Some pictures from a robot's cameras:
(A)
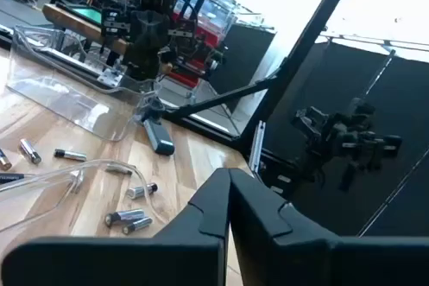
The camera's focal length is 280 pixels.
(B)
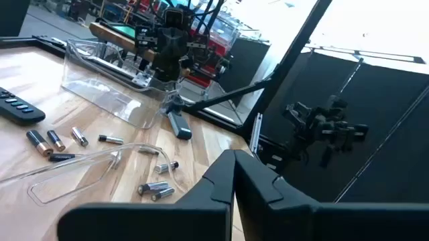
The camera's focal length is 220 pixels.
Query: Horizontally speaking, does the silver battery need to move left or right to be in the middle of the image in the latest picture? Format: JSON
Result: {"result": "right"}
